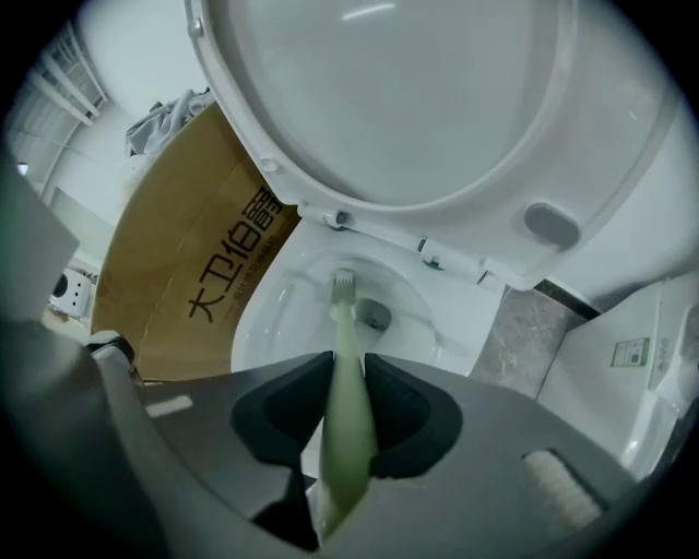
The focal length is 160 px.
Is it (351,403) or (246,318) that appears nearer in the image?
(351,403)

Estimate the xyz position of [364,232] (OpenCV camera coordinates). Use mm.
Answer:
(22, -64, 235)

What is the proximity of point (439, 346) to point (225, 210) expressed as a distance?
1.361 ft

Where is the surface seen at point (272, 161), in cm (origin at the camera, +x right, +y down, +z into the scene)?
(-9.8, -14.7, 17.6)

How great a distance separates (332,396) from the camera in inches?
3.61

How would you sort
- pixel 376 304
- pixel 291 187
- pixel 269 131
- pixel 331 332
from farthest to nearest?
pixel 376 304 > pixel 331 332 > pixel 291 187 > pixel 269 131

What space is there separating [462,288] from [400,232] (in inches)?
4.09

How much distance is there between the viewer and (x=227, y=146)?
209 mm

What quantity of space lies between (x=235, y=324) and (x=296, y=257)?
279 millimetres

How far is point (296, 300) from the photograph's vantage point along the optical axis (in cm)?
33.7

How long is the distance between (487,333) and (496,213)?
0.470ft

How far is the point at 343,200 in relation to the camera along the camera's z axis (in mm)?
166

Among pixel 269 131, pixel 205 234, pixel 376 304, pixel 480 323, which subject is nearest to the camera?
pixel 269 131

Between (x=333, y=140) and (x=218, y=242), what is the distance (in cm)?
29.6

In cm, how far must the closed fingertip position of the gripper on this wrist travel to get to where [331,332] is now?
27.5

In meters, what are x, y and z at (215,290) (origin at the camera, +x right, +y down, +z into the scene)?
(-0.296, 0.034, 0.308)

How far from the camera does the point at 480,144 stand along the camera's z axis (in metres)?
0.06

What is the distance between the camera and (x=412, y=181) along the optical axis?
12.0 cm

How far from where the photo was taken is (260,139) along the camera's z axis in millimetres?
147

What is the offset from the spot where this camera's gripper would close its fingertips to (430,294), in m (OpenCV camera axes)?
(0.108, -0.030, 0.086)

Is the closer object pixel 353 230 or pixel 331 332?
pixel 353 230

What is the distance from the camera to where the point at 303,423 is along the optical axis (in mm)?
74

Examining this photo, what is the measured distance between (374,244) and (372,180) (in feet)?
0.34

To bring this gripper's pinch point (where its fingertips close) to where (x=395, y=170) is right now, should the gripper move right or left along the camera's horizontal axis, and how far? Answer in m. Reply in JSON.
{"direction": "right", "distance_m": 0.046}

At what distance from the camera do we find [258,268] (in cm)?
37.7

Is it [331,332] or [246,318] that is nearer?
[246,318]

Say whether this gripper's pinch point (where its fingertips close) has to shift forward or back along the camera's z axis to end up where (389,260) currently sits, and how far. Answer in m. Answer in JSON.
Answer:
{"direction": "forward", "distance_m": 0.119}
